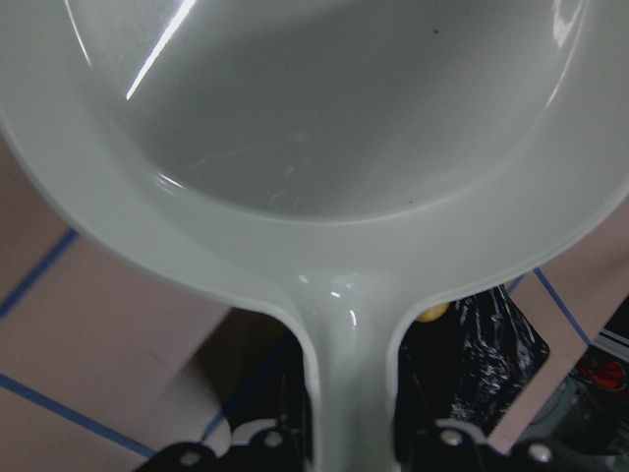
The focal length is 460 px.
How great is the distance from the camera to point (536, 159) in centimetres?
17.4

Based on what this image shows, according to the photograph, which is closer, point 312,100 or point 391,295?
point 391,295

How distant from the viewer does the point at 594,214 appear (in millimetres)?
138

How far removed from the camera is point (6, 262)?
0.39 m

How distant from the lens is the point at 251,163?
0.19 metres

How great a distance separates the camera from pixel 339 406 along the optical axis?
13.7 centimetres

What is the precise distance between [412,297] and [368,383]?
0.105 feet

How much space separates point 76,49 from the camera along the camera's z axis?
16.6cm

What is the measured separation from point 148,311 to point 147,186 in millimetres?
297

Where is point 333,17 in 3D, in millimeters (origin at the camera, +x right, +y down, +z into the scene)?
(7, -85, 178)

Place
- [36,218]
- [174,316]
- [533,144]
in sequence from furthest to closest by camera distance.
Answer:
1. [174,316]
2. [36,218]
3. [533,144]

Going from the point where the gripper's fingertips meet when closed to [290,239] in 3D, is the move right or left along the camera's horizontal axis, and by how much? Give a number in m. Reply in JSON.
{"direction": "left", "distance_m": 0.022}

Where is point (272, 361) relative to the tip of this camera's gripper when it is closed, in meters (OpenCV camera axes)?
(-0.060, 0.081, 0.348)

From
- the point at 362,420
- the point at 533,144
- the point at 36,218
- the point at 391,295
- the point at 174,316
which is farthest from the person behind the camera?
the point at 174,316

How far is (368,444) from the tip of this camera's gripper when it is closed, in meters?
0.03

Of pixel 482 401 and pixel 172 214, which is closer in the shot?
pixel 172 214

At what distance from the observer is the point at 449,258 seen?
0.16m

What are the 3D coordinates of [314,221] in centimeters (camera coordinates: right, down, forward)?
(-0.1, -0.6, 19.5)

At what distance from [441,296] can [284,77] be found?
4.16 inches

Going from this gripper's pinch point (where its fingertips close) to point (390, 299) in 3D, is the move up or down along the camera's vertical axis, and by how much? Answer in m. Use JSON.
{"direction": "up", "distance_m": 0.036}

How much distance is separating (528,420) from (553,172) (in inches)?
28.07

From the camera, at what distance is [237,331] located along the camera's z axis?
19.21 inches

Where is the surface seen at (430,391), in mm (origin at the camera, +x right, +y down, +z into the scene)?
(126, 172, 504)

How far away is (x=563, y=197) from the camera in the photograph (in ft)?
0.50

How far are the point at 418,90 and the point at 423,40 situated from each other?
0.75 inches

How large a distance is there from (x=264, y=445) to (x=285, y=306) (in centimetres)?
4.8

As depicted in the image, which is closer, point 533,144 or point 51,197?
point 51,197
